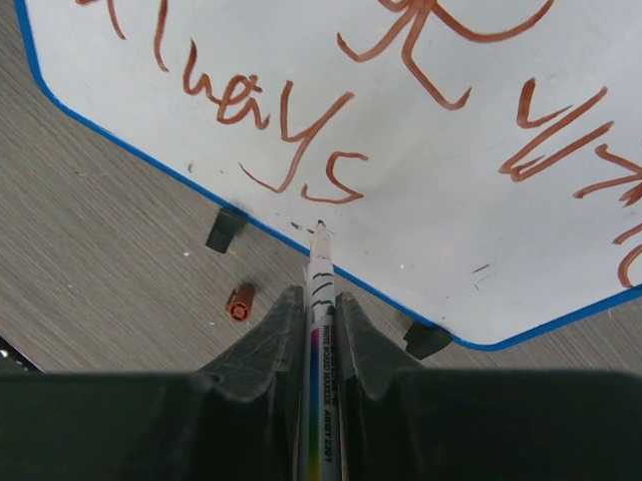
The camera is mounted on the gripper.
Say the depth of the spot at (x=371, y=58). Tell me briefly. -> About 14.9 cm from the camera.
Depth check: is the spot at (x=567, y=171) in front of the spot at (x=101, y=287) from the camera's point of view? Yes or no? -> Yes
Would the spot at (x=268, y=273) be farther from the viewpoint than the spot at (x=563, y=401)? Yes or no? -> Yes
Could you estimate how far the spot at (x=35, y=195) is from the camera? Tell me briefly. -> It's roughly 26.7 cm from the lens.
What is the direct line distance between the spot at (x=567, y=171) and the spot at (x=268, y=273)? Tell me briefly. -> Straight line: 18.6 cm.
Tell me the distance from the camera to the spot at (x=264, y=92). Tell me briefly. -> It's roughly 17.8 cm from the lens.
